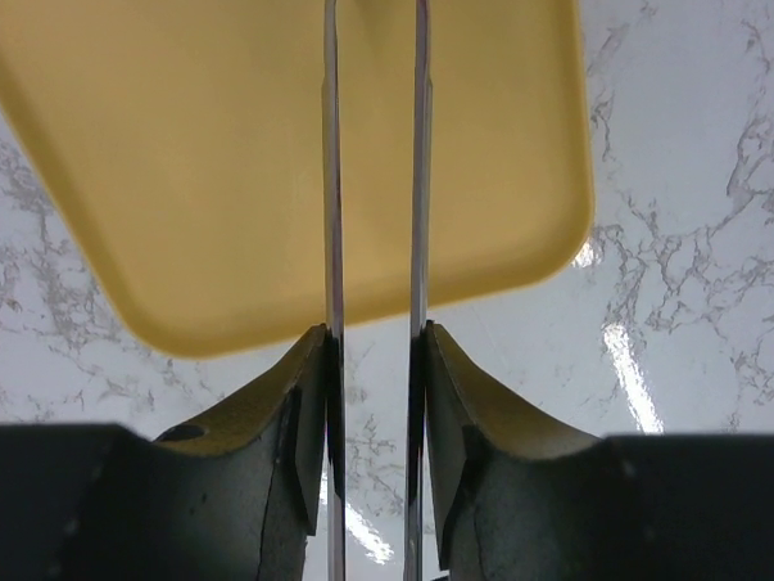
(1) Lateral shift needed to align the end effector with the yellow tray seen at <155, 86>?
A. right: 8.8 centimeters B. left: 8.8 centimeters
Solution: B
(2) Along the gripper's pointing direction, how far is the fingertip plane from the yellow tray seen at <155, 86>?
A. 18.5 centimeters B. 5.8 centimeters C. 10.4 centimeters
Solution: C
